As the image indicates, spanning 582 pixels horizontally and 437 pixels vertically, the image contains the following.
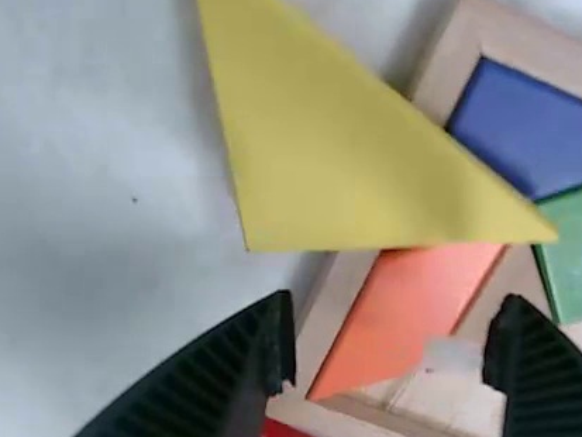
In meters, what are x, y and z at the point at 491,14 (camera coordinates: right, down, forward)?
(0.038, -0.039, 0.121)

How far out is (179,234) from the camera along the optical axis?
15.9 centimetres

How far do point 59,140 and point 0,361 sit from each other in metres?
0.074

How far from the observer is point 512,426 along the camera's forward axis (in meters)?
0.091

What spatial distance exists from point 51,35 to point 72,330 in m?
0.080

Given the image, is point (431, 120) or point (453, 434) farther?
point (453, 434)

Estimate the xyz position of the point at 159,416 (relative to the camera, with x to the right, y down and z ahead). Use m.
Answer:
(-0.019, 0.029, 0.095)

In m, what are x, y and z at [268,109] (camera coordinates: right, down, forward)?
(-0.005, -0.023, 0.133)

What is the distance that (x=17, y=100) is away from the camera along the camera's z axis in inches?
5.60

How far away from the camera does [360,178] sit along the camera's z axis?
0.449 ft

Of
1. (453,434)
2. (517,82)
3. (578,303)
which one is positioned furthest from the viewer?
(453,434)

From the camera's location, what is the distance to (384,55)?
134 mm

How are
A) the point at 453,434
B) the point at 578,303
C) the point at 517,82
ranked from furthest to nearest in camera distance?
the point at 453,434 → the point at 578,303 → the point at 517,82

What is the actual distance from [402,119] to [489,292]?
0.164 feet

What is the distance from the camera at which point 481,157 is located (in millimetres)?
133

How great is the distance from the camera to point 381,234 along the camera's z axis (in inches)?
5.53

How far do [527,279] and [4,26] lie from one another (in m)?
0.127

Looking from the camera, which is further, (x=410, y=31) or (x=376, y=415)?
(x=376, y=415)

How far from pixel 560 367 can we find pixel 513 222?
38mm

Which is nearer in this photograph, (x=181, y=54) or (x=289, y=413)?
(x=181, y=54)

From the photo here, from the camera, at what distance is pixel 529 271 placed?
0.147m

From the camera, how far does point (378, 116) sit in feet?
0.425

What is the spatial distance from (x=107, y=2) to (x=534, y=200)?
99 mm
